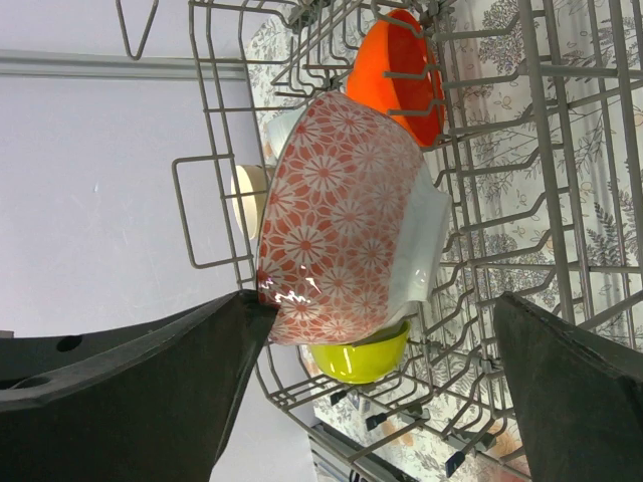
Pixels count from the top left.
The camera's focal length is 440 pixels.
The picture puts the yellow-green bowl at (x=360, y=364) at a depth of 41.3 centimetres.
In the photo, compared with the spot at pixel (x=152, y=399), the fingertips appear higher.
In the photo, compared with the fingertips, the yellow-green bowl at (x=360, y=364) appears lower.
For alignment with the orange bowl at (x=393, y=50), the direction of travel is right.
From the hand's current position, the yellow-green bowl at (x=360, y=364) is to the left.
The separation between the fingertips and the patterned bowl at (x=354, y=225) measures 2.6 centimetres.
